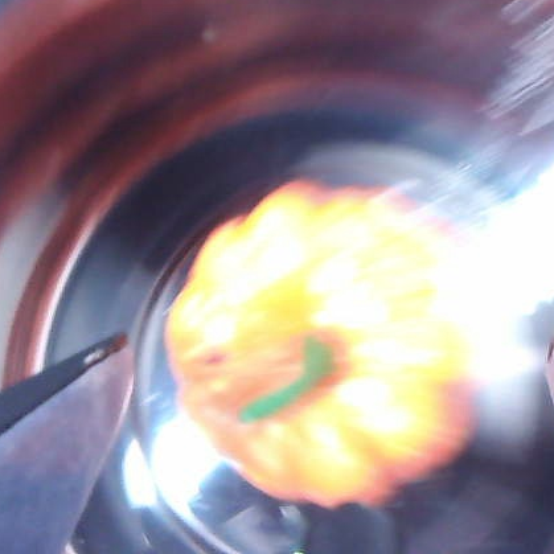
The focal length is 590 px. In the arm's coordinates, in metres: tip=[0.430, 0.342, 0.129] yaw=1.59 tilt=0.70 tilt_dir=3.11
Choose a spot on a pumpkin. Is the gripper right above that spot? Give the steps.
Pumpkin: at (320, 409)
Spot straight below the gripper: (341, 349)
Error right in the picture ≈ -0.004 m
Error up in the picture ≈ -0.013 m
Picture right, in the arm's axes = (cos(yaw), sin(yaw)) = (cos(1.59), sin(1.59)) = (-0.019, 1.000)
Picture up, in the arm's axes = (-sin(yaw), cos(yaw)) = (-1.000, -0.019)
Move = error right × picture right + error up × picture up = -0.004 × (-0.019, 1.000) + (-0.013) × (-1.000, -0.019) = (0.013, -0.004) m
Goal = tip + move = (0.430, 0.342) + (0.013, -0.004) = (0.443, 0.338) m
Distance to move = √(0.013² + (-0.004)²) = 0.014 m
Lined up (within 0.02 m)? 0.014 < 0.02, so yes
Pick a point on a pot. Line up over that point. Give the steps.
Pot: at (28, 184)
Spot straight below the gripper: (341, 349)
Error right in the picture ≈ -0.091 m
Error up in the picture ≈ 0.051 m
Picture right, in the arm's axes = (cos(yaw), sin(yaw)) = (cos(1.59), sin(1.59)) = (-0.019, 1.000)
Picture up, in the arm's axes = (-sin(yaw), cos(yaw)) = (-1.000, -0.019)
Move = error right × picture right + error up × picture up = -0.091 × (-0.019, 1.000) + 0.051 × (-1.000, -0.019) = (-0.049, -0.092) m
Goal = tip + move = (0.430, 0.342) + (-0.049, -0.092) = (0.381, 0.250) m
Distance to move = √((-0.049)² + (-0.092)²) = 0.104 m
Lined up before moving (within 0.02 m)? 0.104 ≥ 0.02, so no
